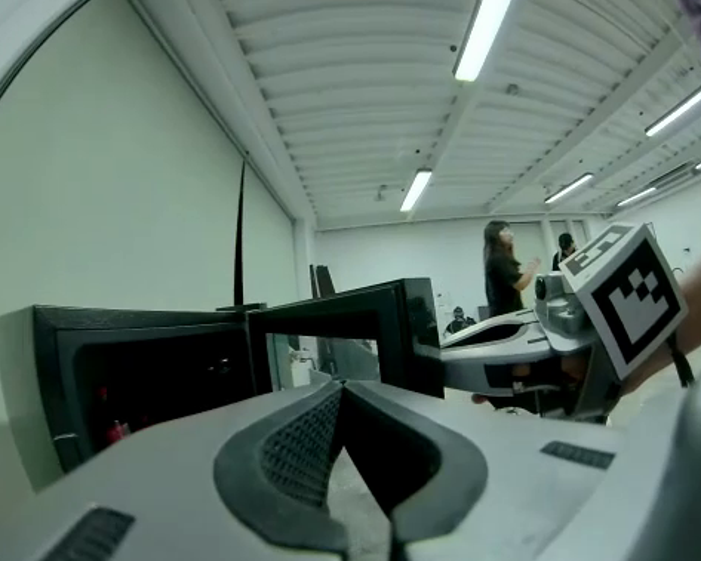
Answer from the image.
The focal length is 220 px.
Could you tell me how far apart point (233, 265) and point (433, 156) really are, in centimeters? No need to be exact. 289 centimeters
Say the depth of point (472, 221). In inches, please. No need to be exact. 193 inches
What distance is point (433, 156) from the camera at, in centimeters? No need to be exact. 279 centimeters
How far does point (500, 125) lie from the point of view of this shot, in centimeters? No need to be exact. 217 centimeters
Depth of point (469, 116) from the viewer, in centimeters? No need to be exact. 189 centimeters
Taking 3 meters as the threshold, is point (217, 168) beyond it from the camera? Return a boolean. false
